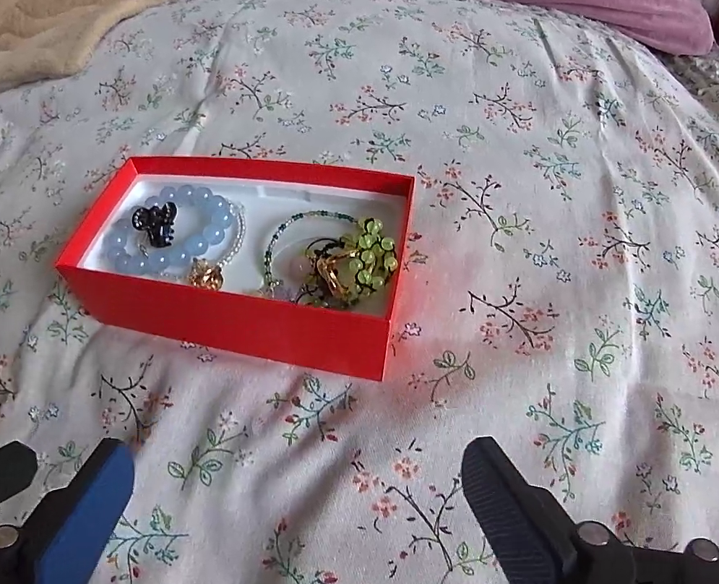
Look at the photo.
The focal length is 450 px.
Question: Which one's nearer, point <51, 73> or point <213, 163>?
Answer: Point <213, 163>

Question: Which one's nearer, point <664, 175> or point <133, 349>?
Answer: Point <133, 349>

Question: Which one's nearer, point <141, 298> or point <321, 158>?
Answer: Point <141, 298>

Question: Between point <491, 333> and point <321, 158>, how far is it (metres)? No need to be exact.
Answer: Roughly 0.18 meters

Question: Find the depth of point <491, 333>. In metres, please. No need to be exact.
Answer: Roughly 0.24 meters

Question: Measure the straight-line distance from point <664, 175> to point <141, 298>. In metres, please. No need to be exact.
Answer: Roughly 0.40 meters

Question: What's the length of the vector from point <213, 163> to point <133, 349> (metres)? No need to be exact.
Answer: Roughly 0.12 meters

